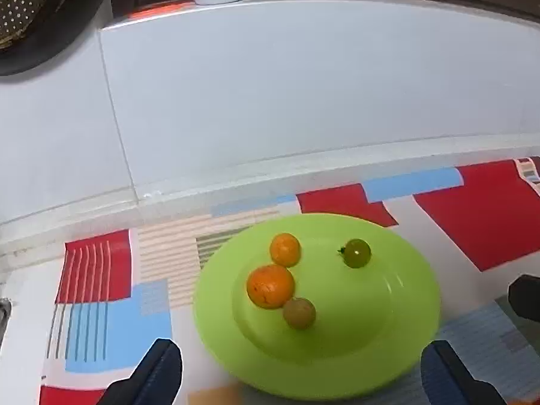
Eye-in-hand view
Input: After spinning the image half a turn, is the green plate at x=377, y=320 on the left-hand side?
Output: yes
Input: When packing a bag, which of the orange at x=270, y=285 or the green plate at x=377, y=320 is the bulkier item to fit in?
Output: the green plate
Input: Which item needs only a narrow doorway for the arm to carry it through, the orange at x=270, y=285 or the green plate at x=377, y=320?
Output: the orange
